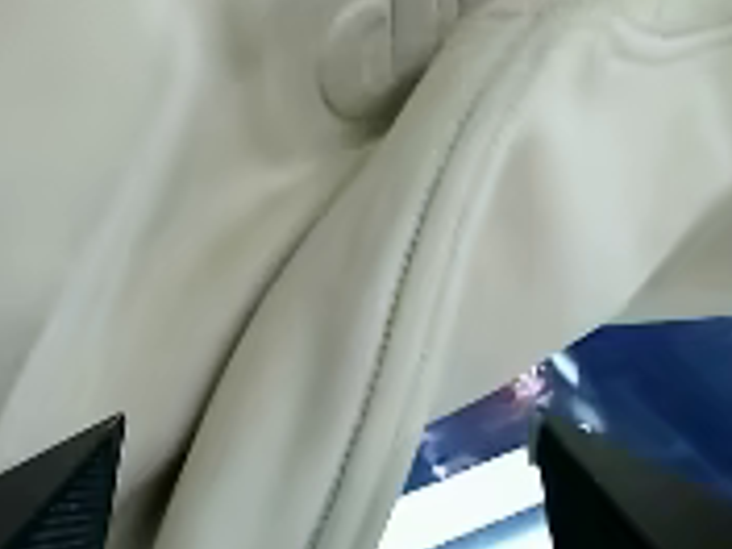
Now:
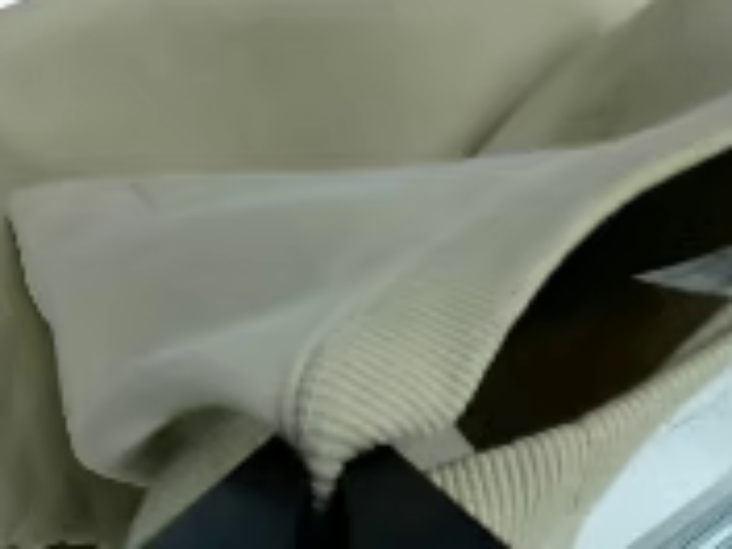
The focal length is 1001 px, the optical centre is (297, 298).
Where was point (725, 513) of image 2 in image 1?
out of view
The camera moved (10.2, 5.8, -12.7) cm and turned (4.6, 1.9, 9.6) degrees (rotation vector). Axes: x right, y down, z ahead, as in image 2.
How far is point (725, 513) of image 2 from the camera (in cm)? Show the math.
In image 1: out of view, so can't triangulate
Depth ≈ 54.4 cm
